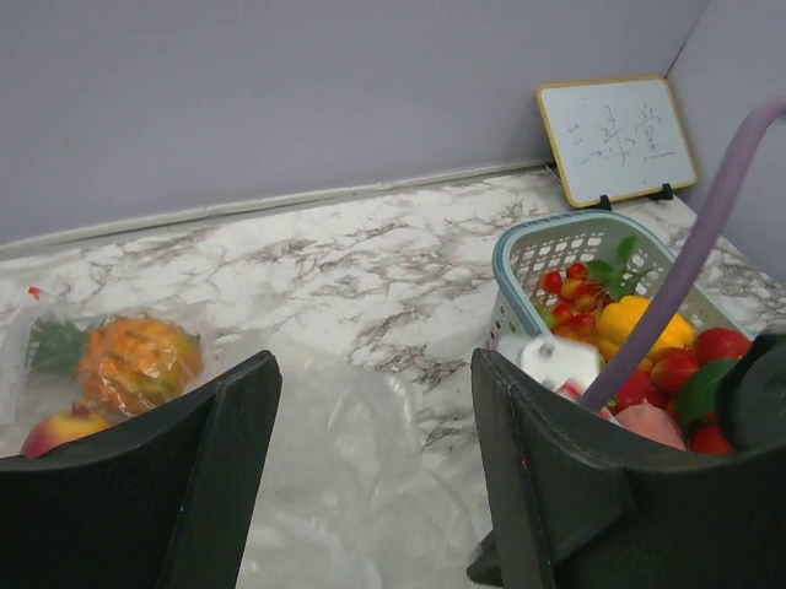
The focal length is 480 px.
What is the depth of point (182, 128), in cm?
60.7
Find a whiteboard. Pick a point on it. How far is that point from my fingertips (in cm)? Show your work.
Where the fingertips would meet: at (374, 360), depth ≈ 14.9 cm
Whiteboard: at (615, 129), depth ≈ 82.6 cm
Forward = object depth - fingertip depth = 82.6 - 14.9 = 67.7 cm
Right of the fingertips ≈ 38.5 cm
Down from the fingertips ≈ -31.5 cm
Distance = √(forward² + right² + down²) = √(67.7² + 38.5² + (-31.5)²) = 84.0 cm
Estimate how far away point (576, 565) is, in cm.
7.0
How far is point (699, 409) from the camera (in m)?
0.366
